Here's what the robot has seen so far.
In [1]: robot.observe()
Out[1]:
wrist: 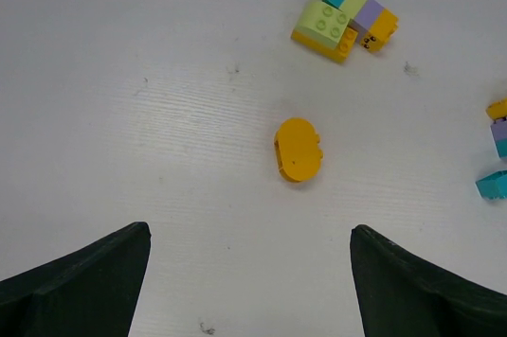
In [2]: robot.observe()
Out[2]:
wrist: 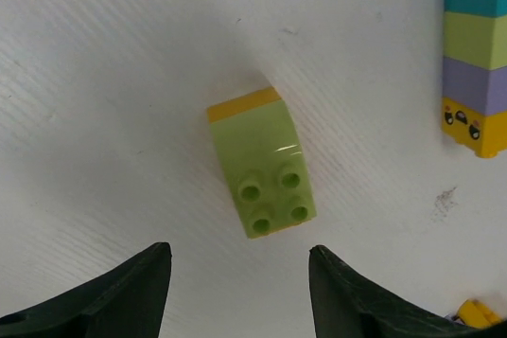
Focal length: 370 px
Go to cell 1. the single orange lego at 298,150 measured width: 43 mm
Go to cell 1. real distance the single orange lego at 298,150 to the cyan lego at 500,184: 215 mm
